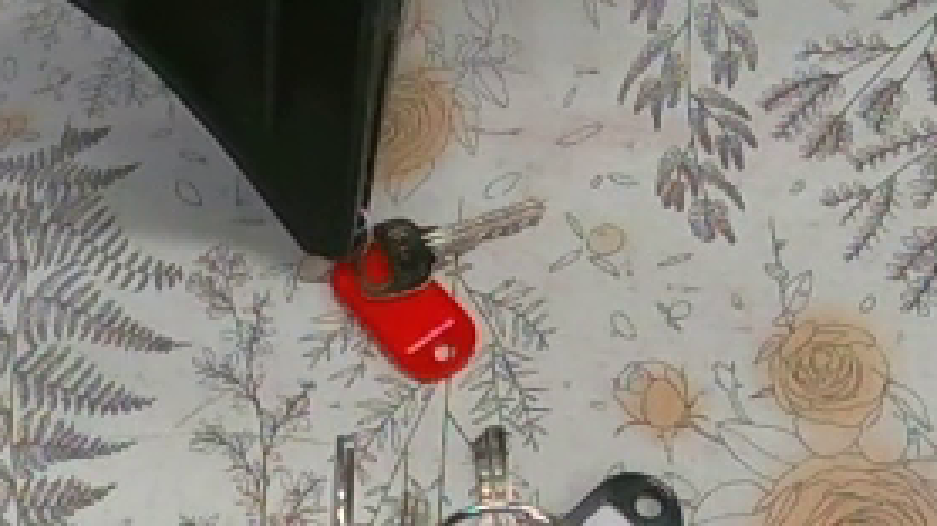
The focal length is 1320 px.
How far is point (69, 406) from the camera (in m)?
0.351
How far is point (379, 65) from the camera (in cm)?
30.1
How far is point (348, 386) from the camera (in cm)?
33.1
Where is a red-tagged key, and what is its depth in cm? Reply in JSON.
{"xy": [426, 332], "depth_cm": 32.9}
